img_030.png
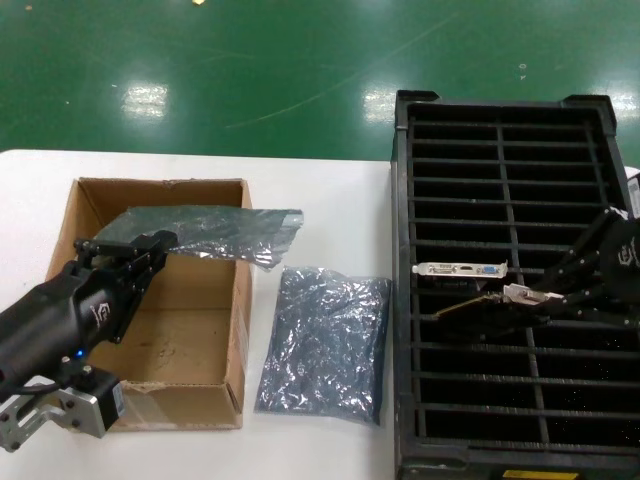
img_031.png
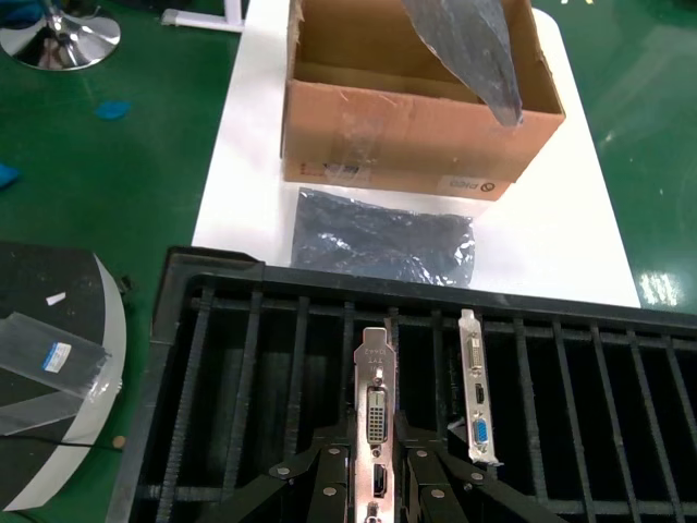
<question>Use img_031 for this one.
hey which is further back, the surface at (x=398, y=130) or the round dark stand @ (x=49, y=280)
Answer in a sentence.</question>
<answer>It's the round dark stand @ (x=49, y=280).</answer>
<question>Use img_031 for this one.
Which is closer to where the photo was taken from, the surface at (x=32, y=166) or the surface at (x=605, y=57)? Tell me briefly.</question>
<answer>The surface at (x=32, y=166).</answer>
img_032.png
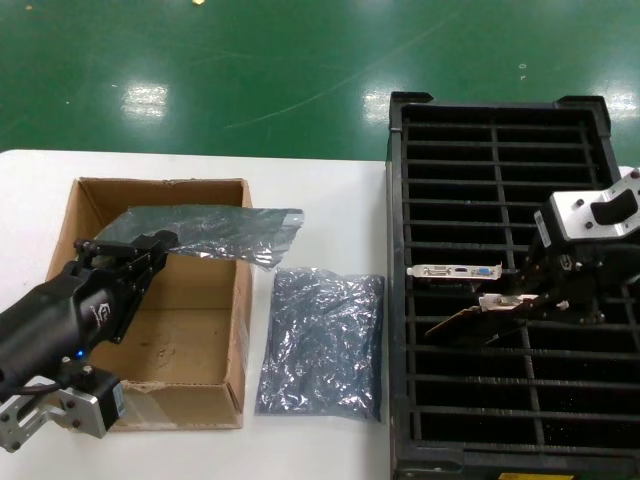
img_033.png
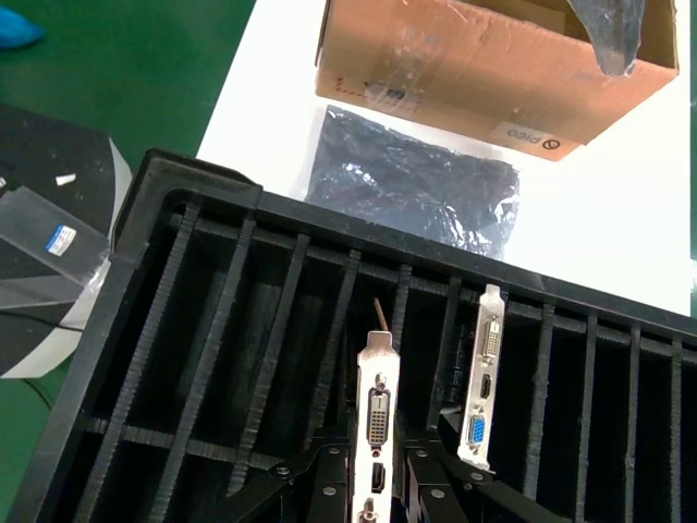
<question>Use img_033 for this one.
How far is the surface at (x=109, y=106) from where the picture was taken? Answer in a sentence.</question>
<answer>That's 3.6 feet.</answer>
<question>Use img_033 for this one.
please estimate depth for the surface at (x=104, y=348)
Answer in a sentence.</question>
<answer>It's about 0.7 feet away.</answer>
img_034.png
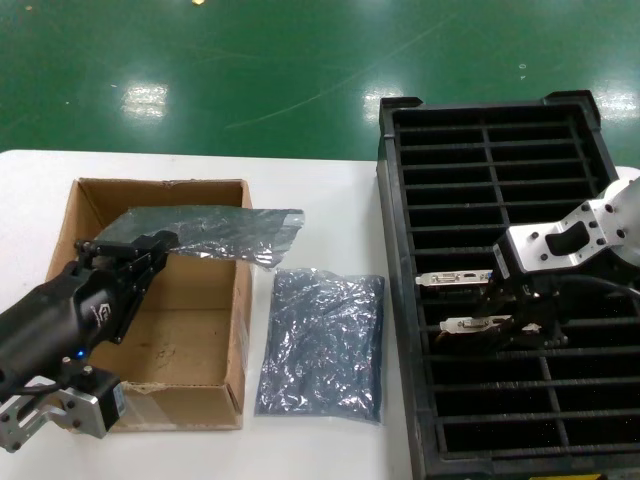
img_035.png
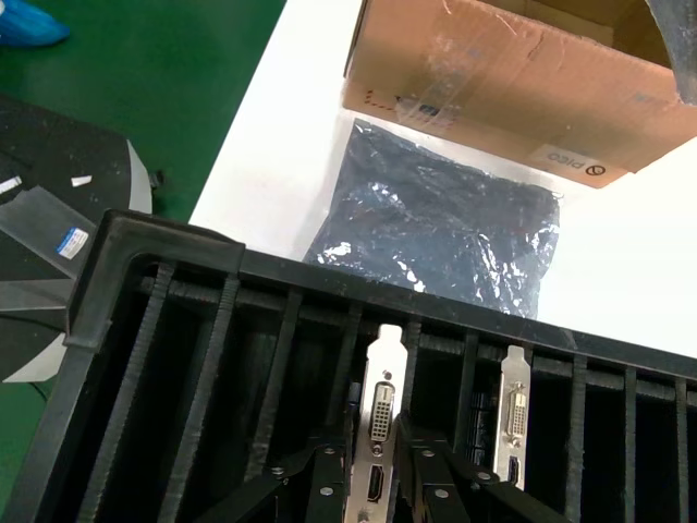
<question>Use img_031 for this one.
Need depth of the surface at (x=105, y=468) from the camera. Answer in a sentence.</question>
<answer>Its depth is about 3.1 feet.</answer>
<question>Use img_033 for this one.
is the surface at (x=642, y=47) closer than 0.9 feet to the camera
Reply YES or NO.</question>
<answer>NO.</answer>
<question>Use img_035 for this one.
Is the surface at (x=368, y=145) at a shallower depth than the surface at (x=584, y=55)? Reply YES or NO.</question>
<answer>NO.</answer>
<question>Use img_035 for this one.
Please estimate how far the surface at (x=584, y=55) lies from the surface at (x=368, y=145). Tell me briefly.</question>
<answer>About 0.7 feet, straight-line.</answer>
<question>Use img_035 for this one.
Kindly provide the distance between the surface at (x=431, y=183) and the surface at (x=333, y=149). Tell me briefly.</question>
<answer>~0.3 feet</answer>
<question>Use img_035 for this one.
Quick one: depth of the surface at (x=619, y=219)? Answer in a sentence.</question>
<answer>The surface at (x=619, y=219) sits about 1.6 feet away.</answer>
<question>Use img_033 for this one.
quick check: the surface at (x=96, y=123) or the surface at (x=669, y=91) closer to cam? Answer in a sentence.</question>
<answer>Pretty sure it's the surface at (x=669, y=91).</answer>
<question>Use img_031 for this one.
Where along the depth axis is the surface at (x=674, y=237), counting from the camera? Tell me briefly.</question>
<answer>5.5 feet.</answer>
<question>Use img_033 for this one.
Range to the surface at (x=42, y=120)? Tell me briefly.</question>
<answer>Roughly 2.7 feet from the viewpoint.</answer>
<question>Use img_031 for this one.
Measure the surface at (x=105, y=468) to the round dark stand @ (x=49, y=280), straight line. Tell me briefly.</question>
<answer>Around 1.4 feet.</answer>
